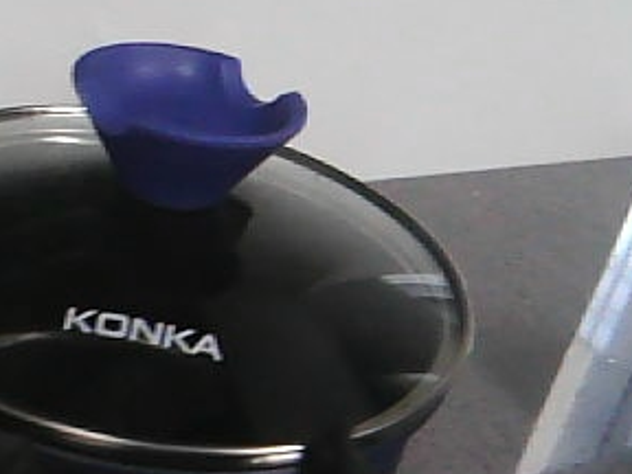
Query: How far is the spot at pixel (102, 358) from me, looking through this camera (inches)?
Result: 9.2 in
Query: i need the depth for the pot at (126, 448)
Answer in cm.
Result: 21.5 cm
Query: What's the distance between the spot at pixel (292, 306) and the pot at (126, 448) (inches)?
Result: 2.9 in
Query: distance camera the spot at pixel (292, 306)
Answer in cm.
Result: 27.6 cm
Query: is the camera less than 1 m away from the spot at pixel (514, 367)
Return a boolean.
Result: true
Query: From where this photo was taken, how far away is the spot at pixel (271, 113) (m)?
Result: 0.277 m
